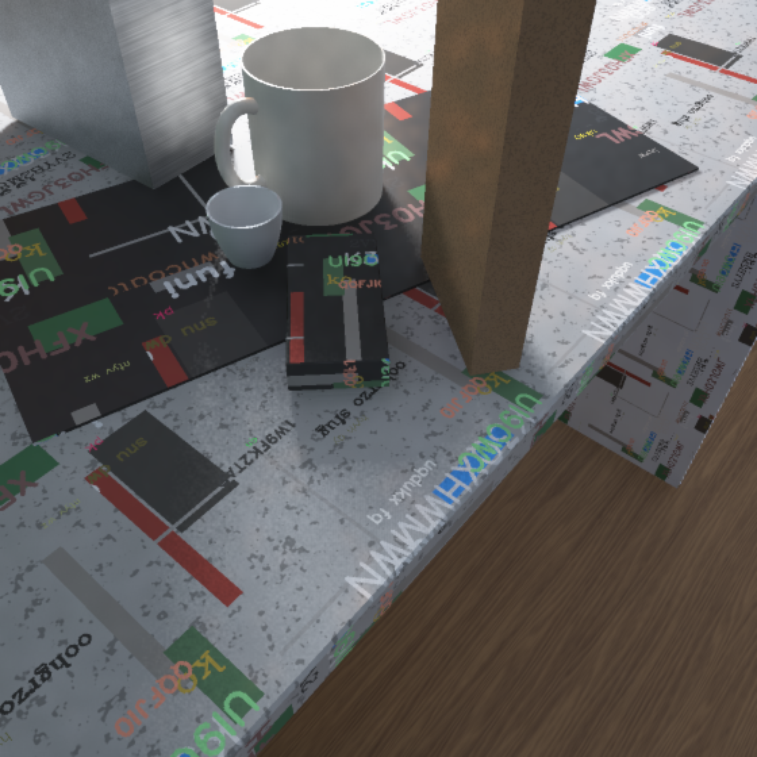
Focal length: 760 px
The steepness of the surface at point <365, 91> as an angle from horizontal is 90 degrees.
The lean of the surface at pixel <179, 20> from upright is 0 degrees.
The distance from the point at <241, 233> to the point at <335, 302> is 3.1 in.
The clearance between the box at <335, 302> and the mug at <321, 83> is 1.5 in.
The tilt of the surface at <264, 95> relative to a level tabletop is 90 degrees.
